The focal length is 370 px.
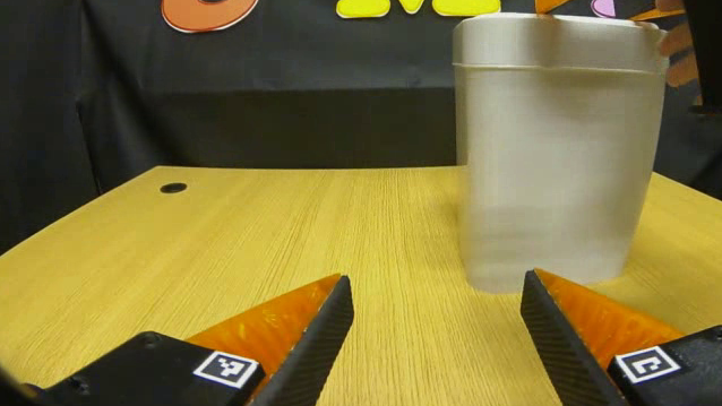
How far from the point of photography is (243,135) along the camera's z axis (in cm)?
70.3

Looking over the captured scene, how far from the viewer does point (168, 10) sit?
0.609 m

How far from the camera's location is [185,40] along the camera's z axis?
2.099 ft

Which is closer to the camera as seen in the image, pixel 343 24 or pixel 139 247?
pixel 139 247

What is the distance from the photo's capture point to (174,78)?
2.195 feet

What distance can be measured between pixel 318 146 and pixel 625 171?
1.818 ft

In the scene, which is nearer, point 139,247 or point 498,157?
point 498,157

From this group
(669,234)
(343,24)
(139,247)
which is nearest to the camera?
(669,234)

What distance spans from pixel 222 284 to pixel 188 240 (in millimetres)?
121

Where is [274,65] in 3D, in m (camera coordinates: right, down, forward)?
(-0.180, -0.294, 0.649)

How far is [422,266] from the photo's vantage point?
39.0cm

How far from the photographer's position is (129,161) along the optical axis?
2.441ft

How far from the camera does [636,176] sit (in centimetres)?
24.6

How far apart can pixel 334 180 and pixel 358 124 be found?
130mm

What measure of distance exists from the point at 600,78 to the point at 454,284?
257 mm

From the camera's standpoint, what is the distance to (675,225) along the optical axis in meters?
0.356

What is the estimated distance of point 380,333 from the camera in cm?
29.8

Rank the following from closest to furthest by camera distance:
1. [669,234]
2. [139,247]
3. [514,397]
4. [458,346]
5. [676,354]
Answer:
[676,354] → [514,397] → [458,346] → [669,234] → [139,247]

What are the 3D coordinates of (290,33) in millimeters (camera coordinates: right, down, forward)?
(-154, -365, 630)

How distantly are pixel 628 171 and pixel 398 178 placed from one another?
43.3 centimetres

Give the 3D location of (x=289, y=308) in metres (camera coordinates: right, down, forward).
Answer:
(-0.028, 0.046, 0.131)

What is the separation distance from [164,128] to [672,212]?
0.973 metres
